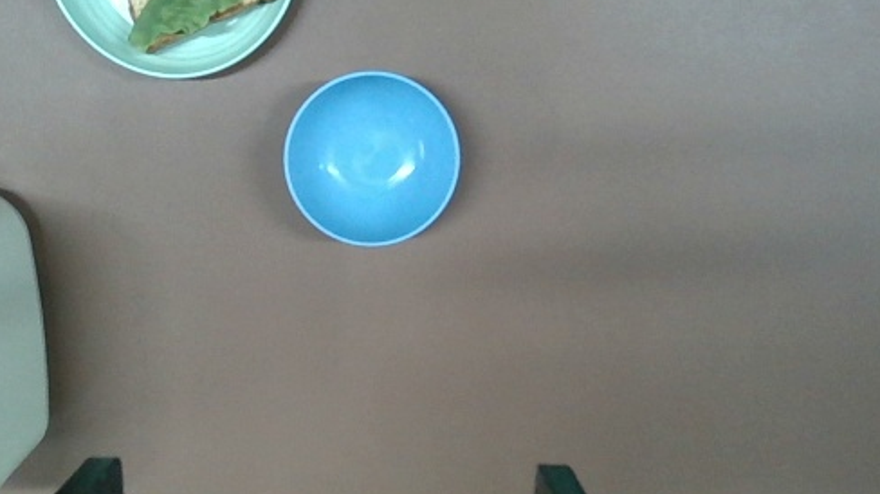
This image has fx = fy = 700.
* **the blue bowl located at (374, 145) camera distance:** 22.9 in.
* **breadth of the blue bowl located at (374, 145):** 5.4 in.
